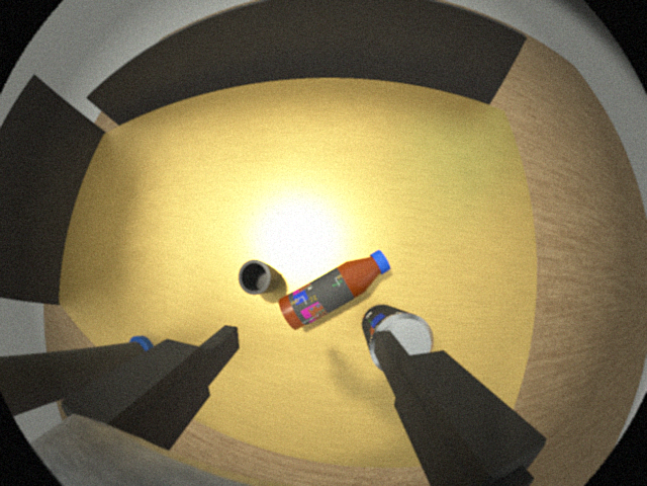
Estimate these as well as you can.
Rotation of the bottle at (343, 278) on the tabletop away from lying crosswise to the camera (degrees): 29
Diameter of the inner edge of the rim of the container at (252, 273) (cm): 4
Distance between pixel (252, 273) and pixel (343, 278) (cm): 13
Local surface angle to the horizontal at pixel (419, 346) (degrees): 0
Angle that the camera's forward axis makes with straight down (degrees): 14
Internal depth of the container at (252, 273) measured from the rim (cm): 4
